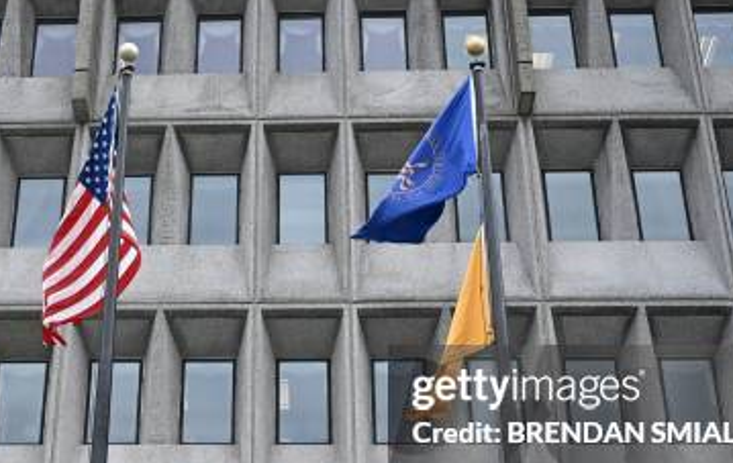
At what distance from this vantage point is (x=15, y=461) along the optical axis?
20.4 metres

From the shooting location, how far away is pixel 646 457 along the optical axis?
69.6 feet

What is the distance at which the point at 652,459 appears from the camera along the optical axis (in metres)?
21.2

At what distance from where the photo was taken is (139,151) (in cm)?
2380

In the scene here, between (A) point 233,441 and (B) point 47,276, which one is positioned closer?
(B) point 47,276

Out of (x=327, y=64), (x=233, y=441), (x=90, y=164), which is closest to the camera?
(x=90, y=164)

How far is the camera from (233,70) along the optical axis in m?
25.3

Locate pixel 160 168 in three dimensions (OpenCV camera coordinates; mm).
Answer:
(-4376, -1347, 23699)

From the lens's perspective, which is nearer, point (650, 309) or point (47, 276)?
point (47, 276)

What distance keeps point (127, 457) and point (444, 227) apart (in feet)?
25.8

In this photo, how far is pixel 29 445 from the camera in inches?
825

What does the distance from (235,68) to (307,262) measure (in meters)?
5.39

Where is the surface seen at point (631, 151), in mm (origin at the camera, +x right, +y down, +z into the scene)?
(5580, -1669, 24393)

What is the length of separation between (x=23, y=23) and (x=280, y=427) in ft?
36.1

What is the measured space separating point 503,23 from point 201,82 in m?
6.68

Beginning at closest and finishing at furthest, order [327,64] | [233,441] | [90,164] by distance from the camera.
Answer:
1. [90,164]
2. [233,441]
3. [327,64]

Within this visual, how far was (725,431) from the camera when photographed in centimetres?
2153

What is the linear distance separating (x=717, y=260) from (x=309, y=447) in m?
8.85

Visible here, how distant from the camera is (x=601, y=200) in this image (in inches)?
945

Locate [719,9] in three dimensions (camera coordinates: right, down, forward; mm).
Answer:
(7986, -5039, 26521)

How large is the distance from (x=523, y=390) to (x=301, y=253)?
5.15m

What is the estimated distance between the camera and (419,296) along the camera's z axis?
72.3 ft

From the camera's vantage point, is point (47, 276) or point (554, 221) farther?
point (554, 221)
